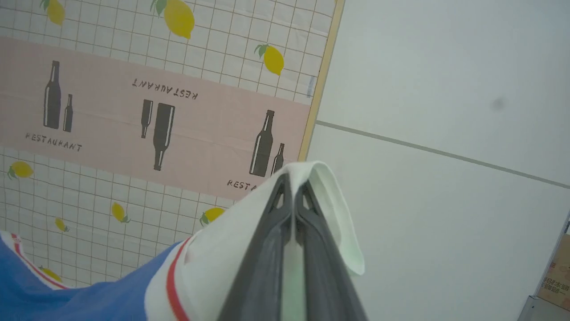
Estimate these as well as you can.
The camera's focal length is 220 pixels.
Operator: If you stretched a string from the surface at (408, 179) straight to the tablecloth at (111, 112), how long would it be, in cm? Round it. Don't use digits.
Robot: ninety-seven centimetres
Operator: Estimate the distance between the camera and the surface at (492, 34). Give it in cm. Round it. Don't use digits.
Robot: seventy-two centimetres
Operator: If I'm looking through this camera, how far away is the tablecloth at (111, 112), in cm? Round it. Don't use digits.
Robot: fifty-seven centimetres
